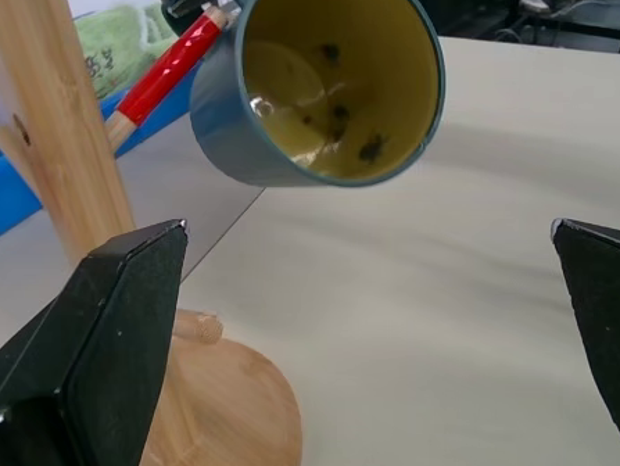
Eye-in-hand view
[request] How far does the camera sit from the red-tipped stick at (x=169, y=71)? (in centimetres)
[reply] 21 centimetres
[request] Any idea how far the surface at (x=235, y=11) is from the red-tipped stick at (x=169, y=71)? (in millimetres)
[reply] 33 millimetres
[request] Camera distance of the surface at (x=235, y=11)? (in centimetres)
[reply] 20 centimetres
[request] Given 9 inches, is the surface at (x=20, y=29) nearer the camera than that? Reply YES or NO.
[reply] YES
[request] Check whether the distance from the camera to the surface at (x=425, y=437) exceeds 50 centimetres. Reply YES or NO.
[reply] NO
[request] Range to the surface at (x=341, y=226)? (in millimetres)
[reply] 422 millimetres
